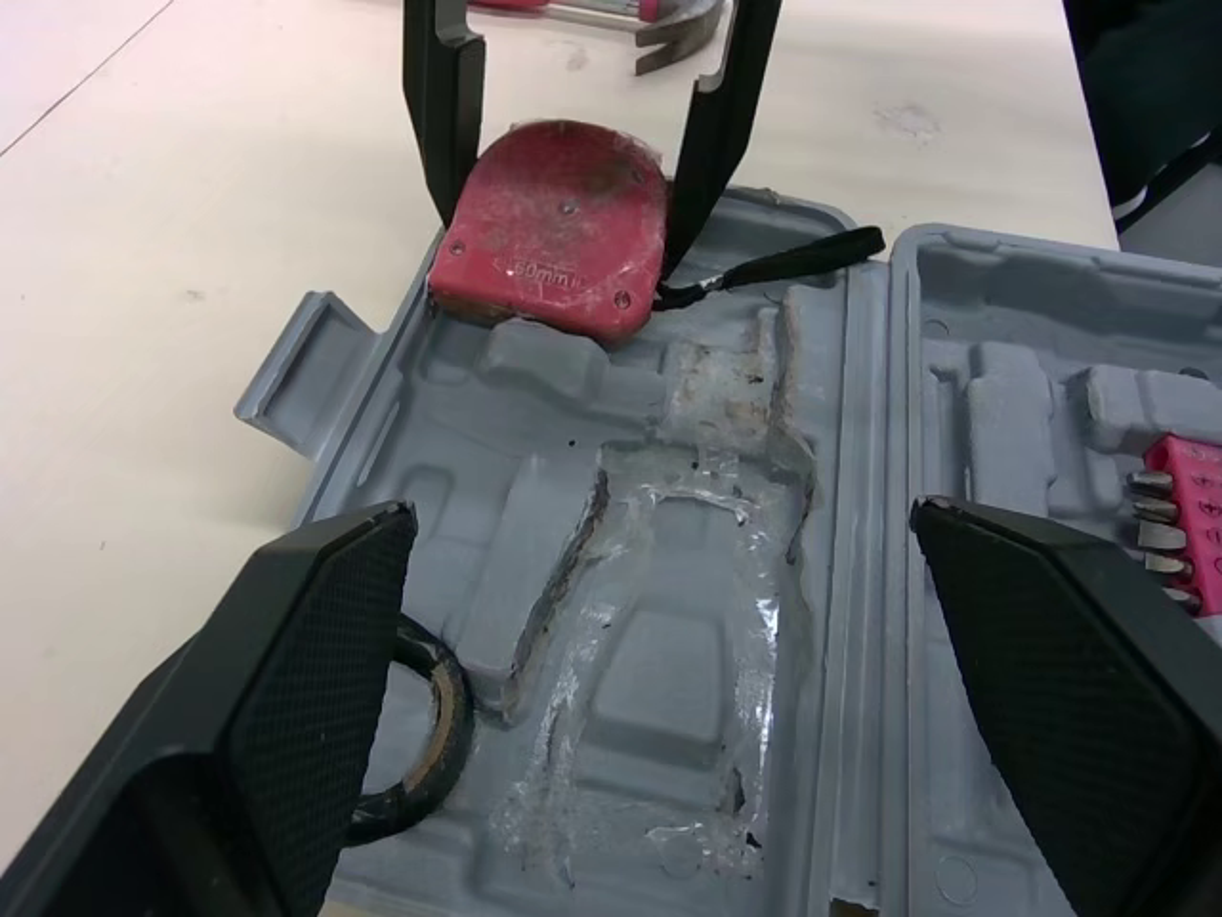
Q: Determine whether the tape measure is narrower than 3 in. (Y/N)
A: Y
